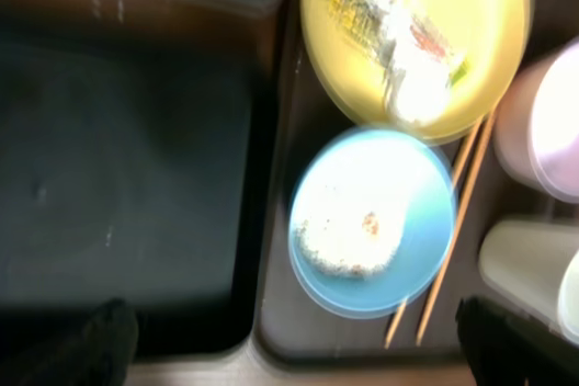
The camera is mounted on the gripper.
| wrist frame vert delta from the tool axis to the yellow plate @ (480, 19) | 0.070 m up |
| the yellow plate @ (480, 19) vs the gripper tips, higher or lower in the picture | Higher |
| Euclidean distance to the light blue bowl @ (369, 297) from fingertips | 0.183 m |
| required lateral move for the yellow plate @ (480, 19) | Right |
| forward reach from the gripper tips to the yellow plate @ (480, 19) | 0.242 m |
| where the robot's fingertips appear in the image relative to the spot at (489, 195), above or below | Below |
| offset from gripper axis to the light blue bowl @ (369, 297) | 0.055 m right and 0.116 m down |
